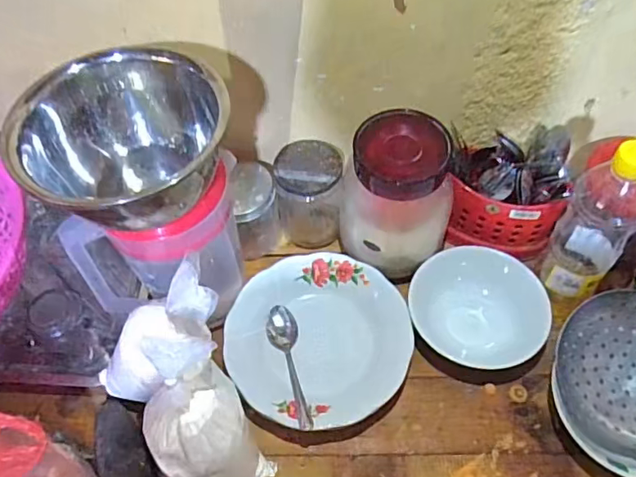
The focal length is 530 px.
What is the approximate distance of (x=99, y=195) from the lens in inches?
19.51

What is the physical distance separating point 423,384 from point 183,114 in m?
0.393

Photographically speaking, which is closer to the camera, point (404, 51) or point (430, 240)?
point (404, 51)

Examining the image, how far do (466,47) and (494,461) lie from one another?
17.14 inches

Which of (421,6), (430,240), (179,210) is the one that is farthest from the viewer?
(430,240)

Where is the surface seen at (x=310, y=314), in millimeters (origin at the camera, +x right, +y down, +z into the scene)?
(-9, 92, 635)

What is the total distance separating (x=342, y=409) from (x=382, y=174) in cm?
25.1

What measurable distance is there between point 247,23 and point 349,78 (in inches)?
4.88

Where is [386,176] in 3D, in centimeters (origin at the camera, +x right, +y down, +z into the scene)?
(7.2, -6.6, 56.0)

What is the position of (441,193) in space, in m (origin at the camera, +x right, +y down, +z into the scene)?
(0.144, -0.052, 0.614)

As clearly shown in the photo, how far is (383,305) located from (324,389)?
119 millimetres

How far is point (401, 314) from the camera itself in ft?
1.984

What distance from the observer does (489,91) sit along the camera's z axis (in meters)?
0.596

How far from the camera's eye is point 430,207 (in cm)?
61.5

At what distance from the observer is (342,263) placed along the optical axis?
2.129 feet

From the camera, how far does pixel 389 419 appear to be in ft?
1.933

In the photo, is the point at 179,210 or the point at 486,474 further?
the point at 486,474

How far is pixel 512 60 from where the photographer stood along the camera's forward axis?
56.3cm

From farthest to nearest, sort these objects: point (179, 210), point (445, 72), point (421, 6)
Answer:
point (445, 72) > point (421, 6) > point (179, 210)

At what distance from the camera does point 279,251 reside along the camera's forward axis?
2.387 ft

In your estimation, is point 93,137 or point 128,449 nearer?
point 93,137

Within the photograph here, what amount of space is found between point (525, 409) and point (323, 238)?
322 mm

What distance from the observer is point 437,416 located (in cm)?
58.7
